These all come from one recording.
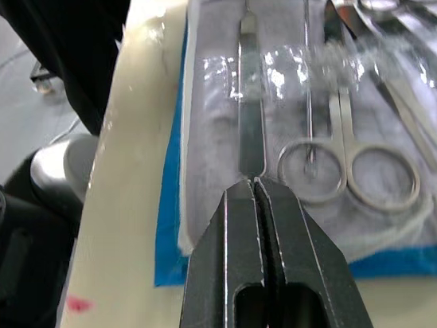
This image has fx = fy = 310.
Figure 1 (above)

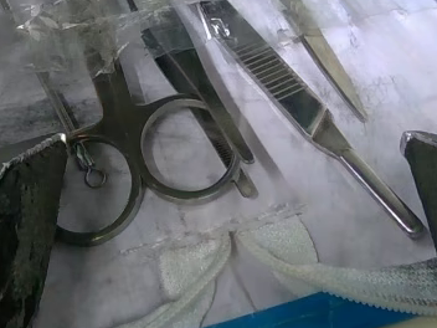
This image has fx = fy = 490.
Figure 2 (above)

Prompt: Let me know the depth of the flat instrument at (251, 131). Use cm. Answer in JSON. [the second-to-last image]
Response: {"value_cm": 12}

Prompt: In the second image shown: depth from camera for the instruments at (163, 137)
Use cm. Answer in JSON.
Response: {"value_cm": 11}

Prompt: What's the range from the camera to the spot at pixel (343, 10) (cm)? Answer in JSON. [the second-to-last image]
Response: {"value_cm": 16}

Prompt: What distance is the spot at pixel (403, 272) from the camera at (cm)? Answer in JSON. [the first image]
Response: {"value_cm": 9}

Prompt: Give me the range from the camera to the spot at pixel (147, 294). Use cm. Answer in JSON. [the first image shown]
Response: {"value_cm": 10}

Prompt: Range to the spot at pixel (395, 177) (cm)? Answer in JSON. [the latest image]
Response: {"value_cm": 10}

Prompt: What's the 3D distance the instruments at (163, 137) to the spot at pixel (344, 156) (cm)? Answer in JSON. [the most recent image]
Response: {"value_cm": 4}

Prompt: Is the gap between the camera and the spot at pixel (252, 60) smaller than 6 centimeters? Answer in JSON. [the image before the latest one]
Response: {"value": false}

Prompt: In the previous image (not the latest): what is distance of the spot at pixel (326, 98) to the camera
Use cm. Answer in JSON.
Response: {"value_cm": 12}

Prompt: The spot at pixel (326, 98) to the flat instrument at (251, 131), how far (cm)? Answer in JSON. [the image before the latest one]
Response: {"value_cm": 3}

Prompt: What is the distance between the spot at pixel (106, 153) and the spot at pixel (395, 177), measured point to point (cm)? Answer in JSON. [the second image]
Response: {"value_cm": 6}

